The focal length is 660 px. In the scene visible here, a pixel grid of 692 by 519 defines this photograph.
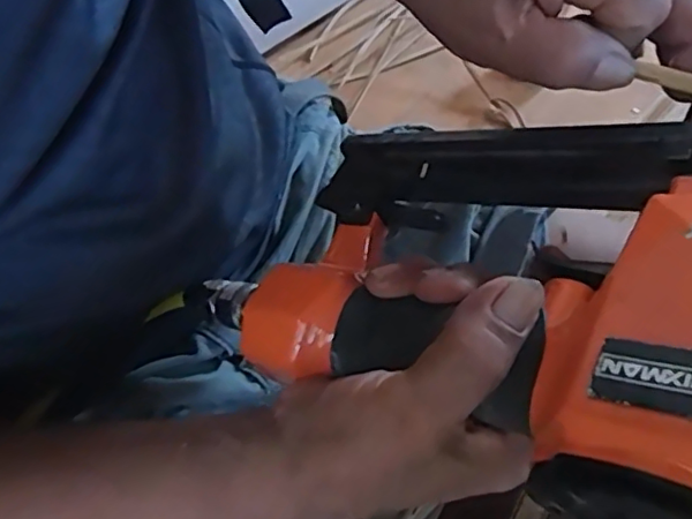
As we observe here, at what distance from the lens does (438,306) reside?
0.23 metres

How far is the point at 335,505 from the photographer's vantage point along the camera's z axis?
217mm

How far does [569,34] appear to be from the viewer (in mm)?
230

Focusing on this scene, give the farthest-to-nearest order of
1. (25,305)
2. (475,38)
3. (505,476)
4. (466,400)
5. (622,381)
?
(25,305)
(475,38)
(505,476)
(466,400)
(622,381)

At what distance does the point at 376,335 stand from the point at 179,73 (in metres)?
0.15

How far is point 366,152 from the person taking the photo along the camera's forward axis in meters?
0.33

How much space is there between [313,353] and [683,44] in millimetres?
184

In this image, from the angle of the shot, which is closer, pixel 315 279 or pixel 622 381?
pixel 622 381

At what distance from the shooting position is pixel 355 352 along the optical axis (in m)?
0.24

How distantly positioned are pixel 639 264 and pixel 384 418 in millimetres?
87

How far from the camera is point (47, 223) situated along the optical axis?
0.26m

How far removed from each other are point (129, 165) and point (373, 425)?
0.15 m

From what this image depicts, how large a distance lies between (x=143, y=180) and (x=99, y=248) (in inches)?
1.33

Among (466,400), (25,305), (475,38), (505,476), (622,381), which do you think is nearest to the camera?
(622,381)

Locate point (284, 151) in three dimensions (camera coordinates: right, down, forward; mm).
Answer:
(-36, -64, 387)

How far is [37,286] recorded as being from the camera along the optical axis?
0.878 feet

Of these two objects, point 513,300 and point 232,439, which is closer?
point 513,300

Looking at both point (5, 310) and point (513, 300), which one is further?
point (5, 310)

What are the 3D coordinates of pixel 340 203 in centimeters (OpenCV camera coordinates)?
(-0.2, -2.8, 32.5)

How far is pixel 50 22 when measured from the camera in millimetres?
221

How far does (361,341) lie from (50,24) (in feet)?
0.50

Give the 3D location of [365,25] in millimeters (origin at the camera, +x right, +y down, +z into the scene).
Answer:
(22, -264, 737)

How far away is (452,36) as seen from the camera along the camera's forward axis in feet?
0.82
